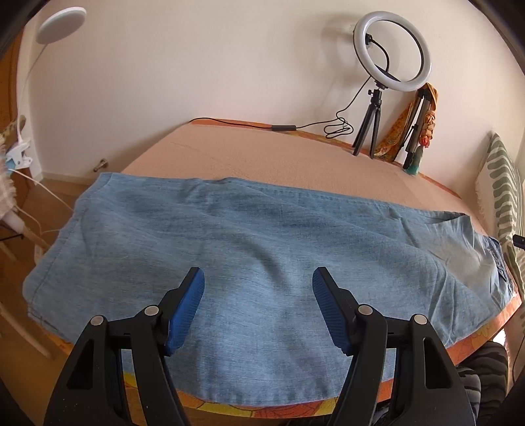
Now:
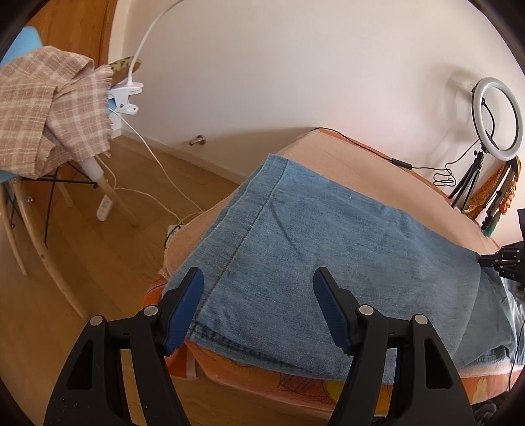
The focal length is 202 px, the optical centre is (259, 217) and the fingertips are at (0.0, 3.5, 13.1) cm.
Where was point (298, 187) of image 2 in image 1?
[110, 196]
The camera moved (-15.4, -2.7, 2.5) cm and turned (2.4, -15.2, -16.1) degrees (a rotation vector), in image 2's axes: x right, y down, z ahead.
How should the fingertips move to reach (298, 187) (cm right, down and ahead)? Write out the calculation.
Same point in image 1: (110, 196)
Lens distortion: too large to triangulate
Depth by eye ≈ 23.9 cm
Right of the camera ≈ 4.8 cm
Down from the camera ≈ -3.6 cm
Offset = (right, down, depth) − fingertips = (4.8, -3.6, 23.9) − (0.0, 3.5, 13.1) = (4.8, -7.1, 10.8) cm
If I closed now, would that point be between the fingertips? no
